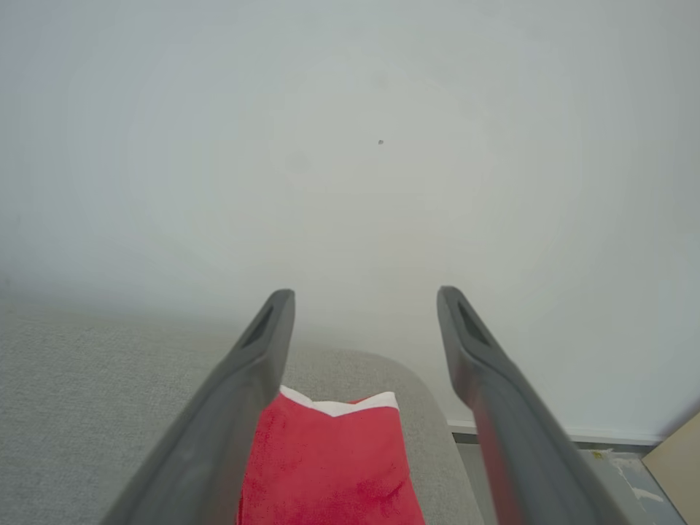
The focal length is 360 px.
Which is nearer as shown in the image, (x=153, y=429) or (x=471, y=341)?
(x=471, y=341)

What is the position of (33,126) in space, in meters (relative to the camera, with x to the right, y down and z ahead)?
(-0.325, -0.139, 0.388)

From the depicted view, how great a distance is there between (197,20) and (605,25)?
40.9 centimetres

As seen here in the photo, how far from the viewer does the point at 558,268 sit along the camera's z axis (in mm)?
484

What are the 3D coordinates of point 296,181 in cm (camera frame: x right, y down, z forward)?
(-6.0, -9.4, 42.2)

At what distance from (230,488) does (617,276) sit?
1.966ft

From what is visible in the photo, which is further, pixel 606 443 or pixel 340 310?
pixel 606 443

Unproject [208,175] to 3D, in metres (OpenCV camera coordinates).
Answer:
(-0.156, -0.097, 0.416)

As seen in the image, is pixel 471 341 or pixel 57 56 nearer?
pixel 471 341

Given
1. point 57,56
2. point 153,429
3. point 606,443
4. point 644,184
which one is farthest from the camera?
point 606,443

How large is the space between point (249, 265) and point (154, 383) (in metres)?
0.190

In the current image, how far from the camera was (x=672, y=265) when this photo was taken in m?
0.487

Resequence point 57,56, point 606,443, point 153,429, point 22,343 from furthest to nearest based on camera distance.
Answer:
point 606,443, point 57,56, point 22,343, point 153,429

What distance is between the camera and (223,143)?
402mm

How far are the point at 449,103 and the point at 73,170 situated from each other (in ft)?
1.362

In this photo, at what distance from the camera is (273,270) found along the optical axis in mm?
470

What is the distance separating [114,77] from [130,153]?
72 millimetres

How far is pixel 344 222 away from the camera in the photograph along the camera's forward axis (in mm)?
445

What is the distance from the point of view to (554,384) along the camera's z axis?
1.908 ft

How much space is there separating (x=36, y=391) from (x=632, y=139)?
2.129 feet

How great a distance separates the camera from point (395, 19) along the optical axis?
359mm

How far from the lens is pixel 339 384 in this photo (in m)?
0.359

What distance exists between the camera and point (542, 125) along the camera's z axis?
0.402 m
